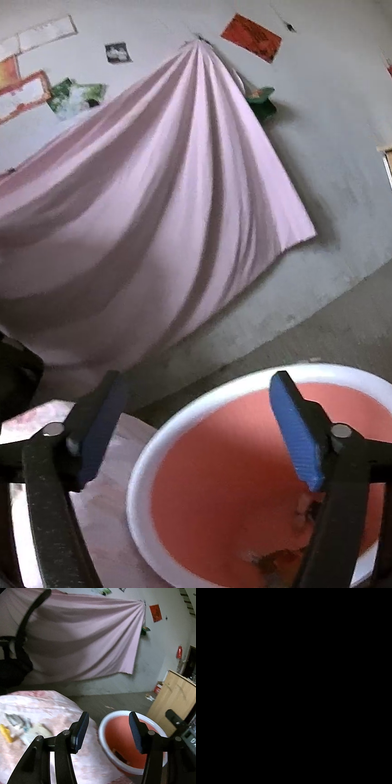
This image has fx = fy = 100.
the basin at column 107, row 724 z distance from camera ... 314 mm
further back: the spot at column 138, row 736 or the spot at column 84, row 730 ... The spot at column 84, row 730
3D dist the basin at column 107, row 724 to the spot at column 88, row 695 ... 1034 mm
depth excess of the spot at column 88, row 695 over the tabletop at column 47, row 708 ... 1097 mm
